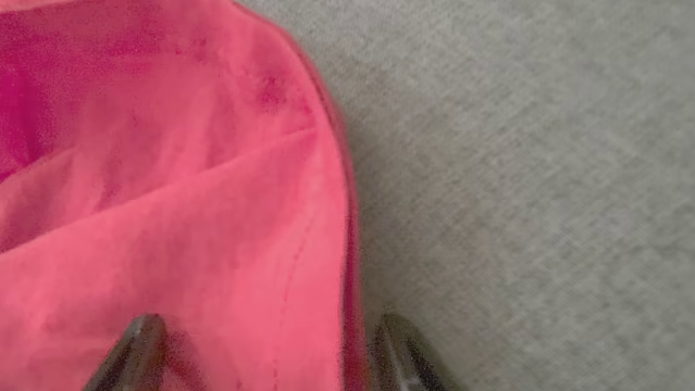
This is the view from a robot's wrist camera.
Which is at a greater distance from the camera, point column 375, row 19 or point column 495, row 163? Point column 375, row 19.
camera to point column 469, row 49 distance pls
Measure in inches. Roughly is fine. About 5 in.
how far point column 375, row 19 from point column 469, row 49
Measure in inches. Roughly is fine. About 1 in.
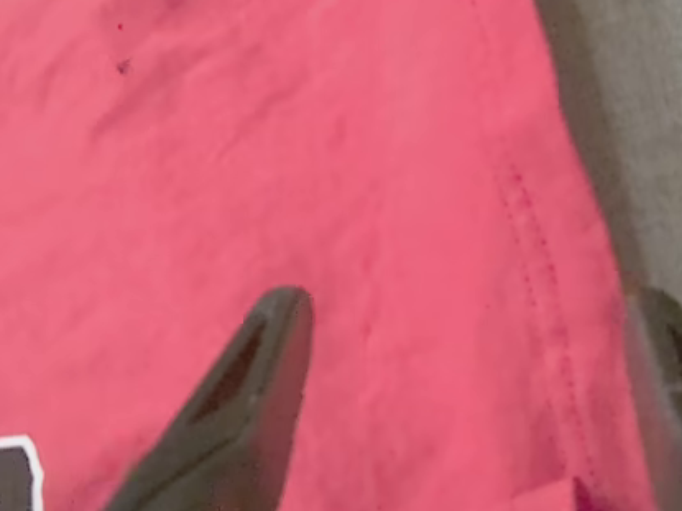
Which is at a greater distance from the camera, point column 482, row 439 or point column 27, row 457? Point column 27, row 457.
camera to point column 344, row 199 distance pls
Measure in inches. Roughly is fine. About 7 in.
how far point column 27, row 457 from point column 482, row 439
Measure in inches. Roughly is fine. About 5 in.
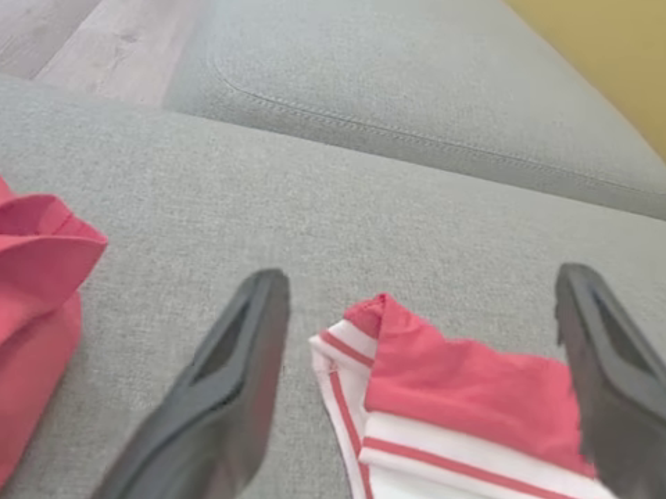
Which is at a greater distance from the camera, point column 357, row 108 or point column 169, row 333? Point column 357, row 108.
camera to point column 609, row 215 distance pls
Measure in inches. Roughly is fine. About 19 in.
how far point column 357, row 108 from point column 566, row 229
Measure in inches. Roughly is fine. About 10 in.
